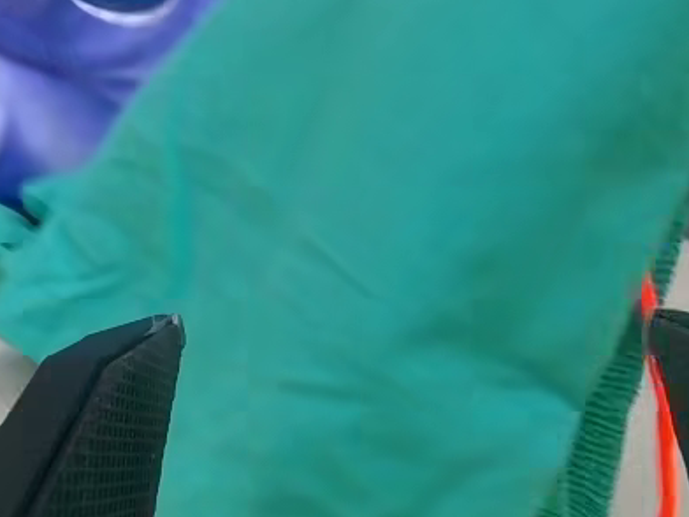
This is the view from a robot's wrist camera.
the spot at [559, 414]-the spot at [62, 472] closer to camera: The spot at [62, 472].
the spot at [108, 336] to the spot at [71, 148] straight line: 14.7 inches.
less depth (the spot at [108, 336] vs the spot at [71, 148]): The spot at [108, 336].
3D distance between the spot at [684, 429] and the spot at [559, 414]: 2.8 inches.
depth at the spot at [684, 429]: 3.7 inches.
